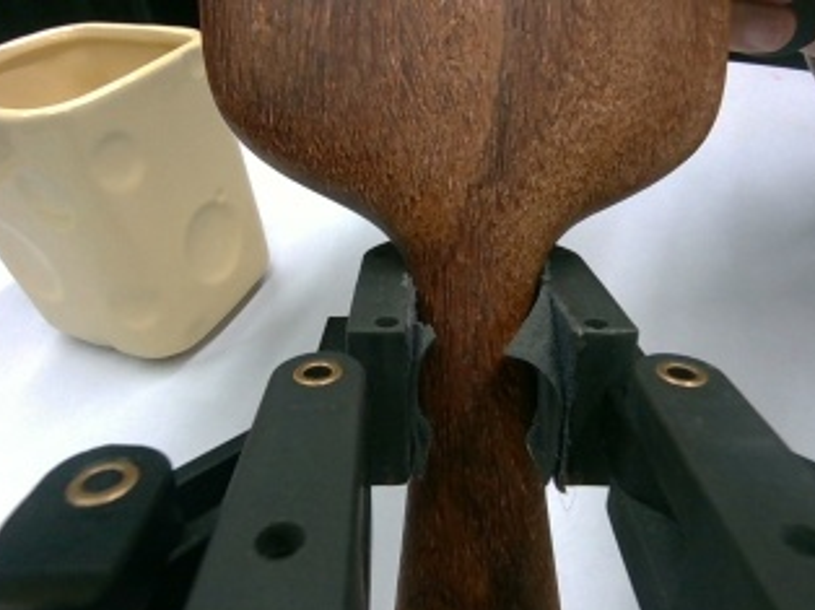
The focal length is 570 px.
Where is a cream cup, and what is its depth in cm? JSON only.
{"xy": [86, 183], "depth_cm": 17.7}
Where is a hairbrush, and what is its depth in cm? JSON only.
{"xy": [478, 260], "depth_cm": 9.4}
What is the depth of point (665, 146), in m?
0.097
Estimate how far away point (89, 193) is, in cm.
17.9
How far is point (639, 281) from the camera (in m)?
0.261
